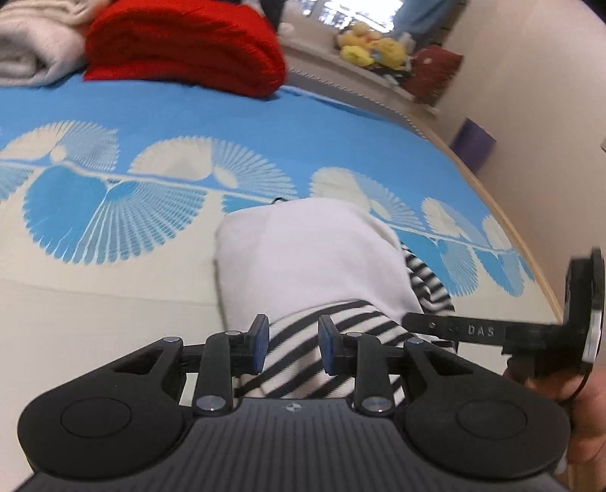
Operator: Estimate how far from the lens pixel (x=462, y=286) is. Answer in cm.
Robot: Roughly 49.2 cm
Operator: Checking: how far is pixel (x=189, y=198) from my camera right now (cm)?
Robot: Roughly 37.2 cm
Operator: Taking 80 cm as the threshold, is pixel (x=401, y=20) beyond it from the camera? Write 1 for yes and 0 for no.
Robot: 1
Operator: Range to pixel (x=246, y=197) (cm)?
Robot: Roughly 41.8 cm
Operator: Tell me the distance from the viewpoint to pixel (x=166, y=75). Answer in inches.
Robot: Roughly 22.9 in
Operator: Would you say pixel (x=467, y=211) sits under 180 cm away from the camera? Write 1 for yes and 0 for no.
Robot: 1
